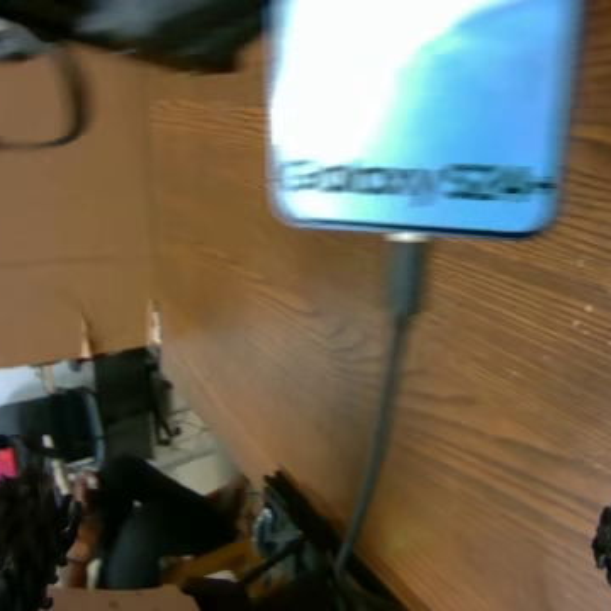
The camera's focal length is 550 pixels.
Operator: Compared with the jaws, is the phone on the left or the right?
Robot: It's right for the phone.
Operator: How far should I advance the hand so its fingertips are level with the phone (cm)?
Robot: The phone: 7.6 cm.
